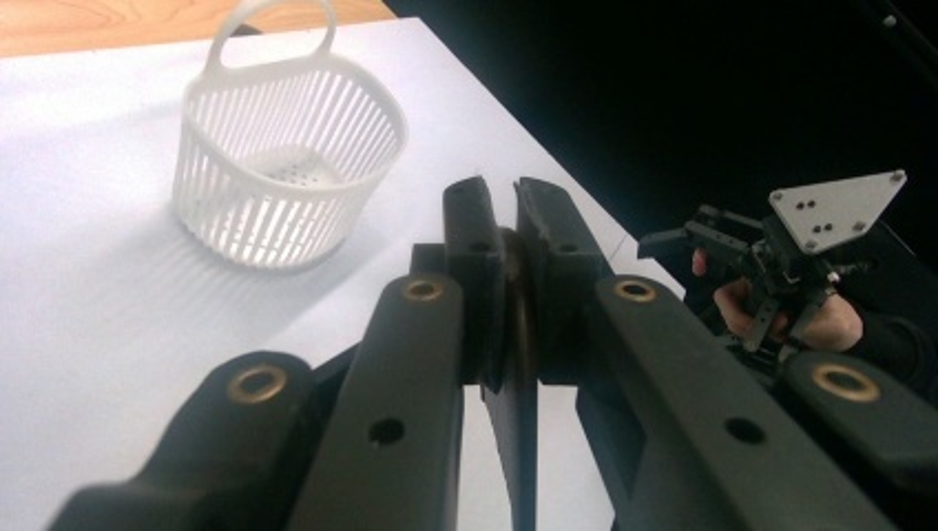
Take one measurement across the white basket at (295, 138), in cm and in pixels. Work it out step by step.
Actual size ≈ 14.8 cm
Edges: (210, 247), (333, 55)
Size in the image = √((333 − 210)² + (247 − 55)²) = 228 px
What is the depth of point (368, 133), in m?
0.347
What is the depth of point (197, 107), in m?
0.256
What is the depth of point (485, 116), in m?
0.580
